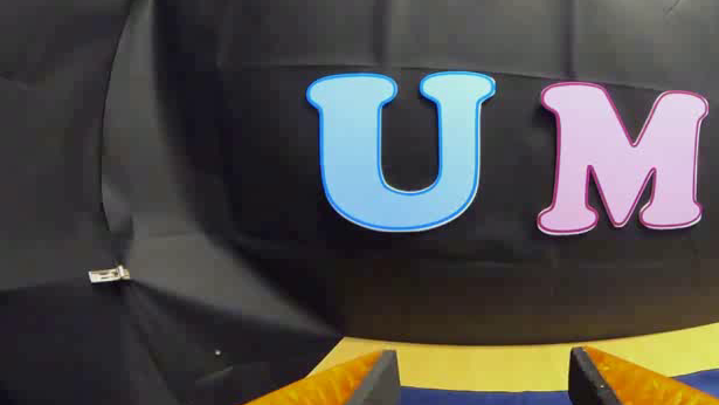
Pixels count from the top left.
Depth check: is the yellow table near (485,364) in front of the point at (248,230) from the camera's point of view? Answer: Yes.
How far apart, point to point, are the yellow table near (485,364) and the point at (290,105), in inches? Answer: That's roughly 28.3 inches.
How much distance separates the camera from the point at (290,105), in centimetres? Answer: About 71.8 centimetres from the camera.
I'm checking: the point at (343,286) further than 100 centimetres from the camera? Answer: No.
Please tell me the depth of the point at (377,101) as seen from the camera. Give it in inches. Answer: Close to 26.5 inches.
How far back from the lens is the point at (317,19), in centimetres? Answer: 67.2 centimetres, roughly.
